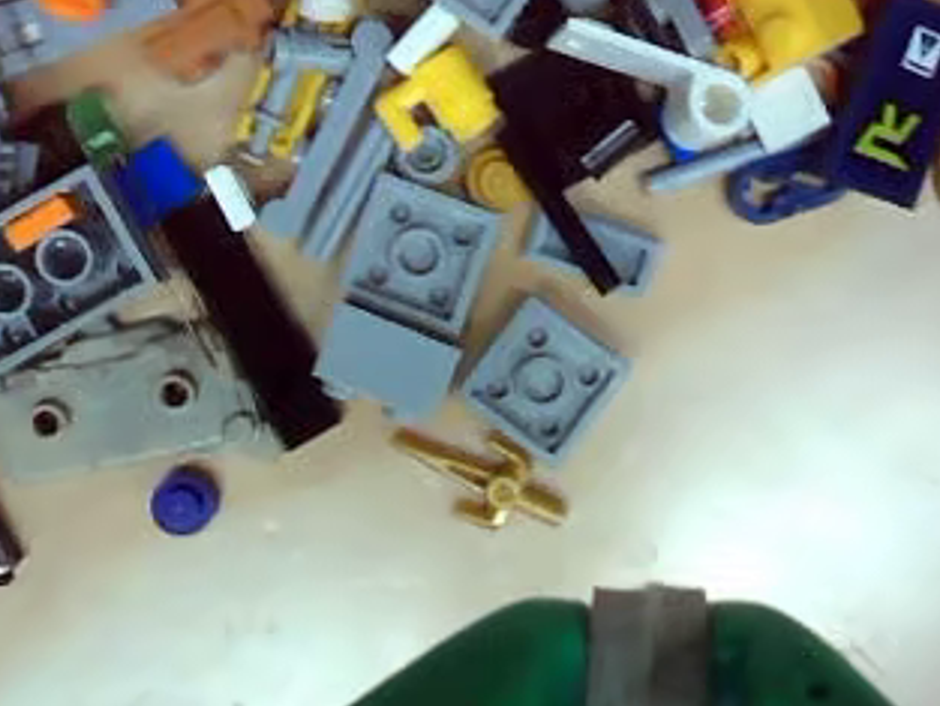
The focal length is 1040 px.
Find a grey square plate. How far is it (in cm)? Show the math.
Location: (548, 374)
Endpoints: (503, 431), (580, 327)
Span in pixels = √((580 − 503)² + (431 − 327)²) = 129 px
Actual span ≈ 1.7 cm
Depth = focal length × actual span / span in pixels = 1040 × 1.7 / 129 = 13.7 cm
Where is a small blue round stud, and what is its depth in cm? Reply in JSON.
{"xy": [187, 497], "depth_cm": 13.6}
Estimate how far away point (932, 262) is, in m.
0.148
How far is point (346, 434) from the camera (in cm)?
13.9
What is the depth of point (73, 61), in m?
0.128
